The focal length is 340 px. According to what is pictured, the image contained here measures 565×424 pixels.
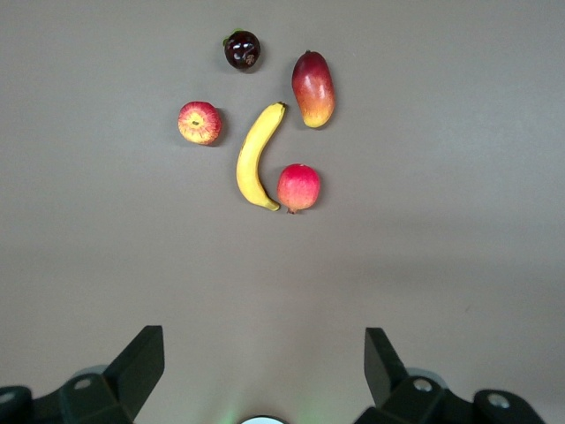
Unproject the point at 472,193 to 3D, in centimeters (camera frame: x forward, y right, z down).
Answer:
(62.2, 34.3, -4.2)

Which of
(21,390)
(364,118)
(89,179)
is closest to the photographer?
(21,390)

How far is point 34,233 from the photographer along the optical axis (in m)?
0.683

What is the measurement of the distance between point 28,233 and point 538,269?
0.997 m

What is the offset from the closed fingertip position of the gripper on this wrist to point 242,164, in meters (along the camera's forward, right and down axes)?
(0.436, -0.065, -0.152)

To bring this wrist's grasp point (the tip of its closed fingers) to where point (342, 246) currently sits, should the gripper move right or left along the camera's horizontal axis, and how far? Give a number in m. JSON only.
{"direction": "right", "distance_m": 0.120}

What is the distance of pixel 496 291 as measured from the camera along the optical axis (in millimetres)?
647

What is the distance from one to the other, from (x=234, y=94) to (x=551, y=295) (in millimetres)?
704

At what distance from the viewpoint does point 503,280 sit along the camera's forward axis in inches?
25.31

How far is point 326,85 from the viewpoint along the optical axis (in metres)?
0.560

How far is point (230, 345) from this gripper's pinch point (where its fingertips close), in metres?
0.580

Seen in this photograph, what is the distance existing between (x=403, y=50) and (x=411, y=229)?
0.318 metres

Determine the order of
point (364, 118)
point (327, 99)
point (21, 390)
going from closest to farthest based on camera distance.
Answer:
point (21, 390) → point (327, 99) → point (364, 118)

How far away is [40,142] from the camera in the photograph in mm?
655

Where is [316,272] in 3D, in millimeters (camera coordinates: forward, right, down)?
(664, 60, 110)

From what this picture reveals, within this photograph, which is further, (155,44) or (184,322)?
(184,322)

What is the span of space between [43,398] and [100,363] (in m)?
0.738

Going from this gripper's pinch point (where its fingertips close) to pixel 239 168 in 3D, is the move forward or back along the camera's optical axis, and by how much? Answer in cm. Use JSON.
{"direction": "forward", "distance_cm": 44.0}

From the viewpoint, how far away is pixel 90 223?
67.4 cm

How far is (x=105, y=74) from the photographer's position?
0.629 m

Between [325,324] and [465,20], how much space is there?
60.5cm

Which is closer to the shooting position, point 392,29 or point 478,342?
point 392,29

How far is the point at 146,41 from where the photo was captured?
24.27 inches

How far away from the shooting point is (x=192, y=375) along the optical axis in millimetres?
713

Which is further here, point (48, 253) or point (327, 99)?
point (48, 253)

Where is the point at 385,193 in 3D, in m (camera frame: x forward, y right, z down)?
(0.633, 0.185, -0.041)

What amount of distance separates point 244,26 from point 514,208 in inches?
23.22
